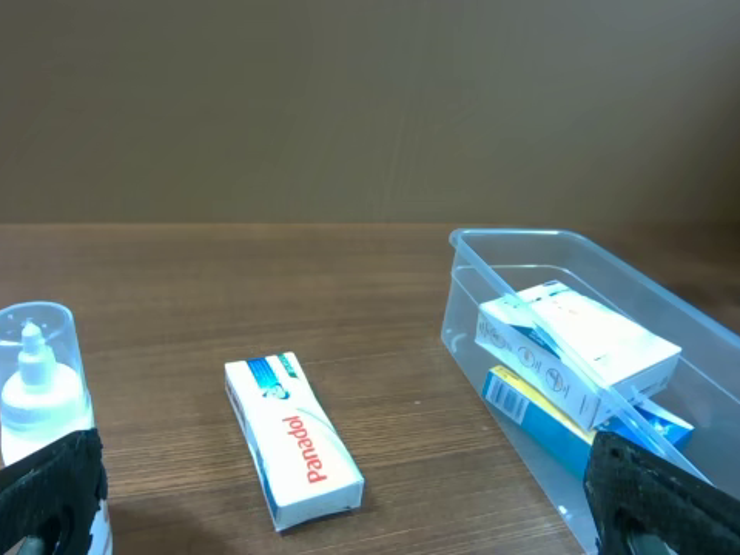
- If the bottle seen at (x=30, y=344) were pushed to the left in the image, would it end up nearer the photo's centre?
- No
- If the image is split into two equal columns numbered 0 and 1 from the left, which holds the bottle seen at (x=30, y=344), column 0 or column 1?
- Column 0
